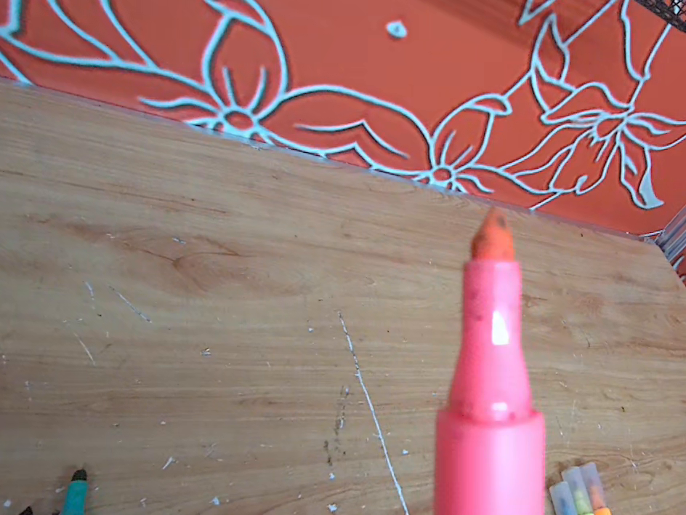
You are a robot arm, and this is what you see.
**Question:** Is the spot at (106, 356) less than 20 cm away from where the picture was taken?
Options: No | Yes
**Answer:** No

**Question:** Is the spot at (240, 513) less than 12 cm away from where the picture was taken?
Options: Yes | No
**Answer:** No

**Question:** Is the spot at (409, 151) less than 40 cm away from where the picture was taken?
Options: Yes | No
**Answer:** No

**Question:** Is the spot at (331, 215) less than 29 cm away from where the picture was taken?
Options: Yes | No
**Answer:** No

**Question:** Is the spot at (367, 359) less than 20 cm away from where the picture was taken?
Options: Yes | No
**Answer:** No

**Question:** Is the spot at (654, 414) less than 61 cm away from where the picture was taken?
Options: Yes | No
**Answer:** Yes

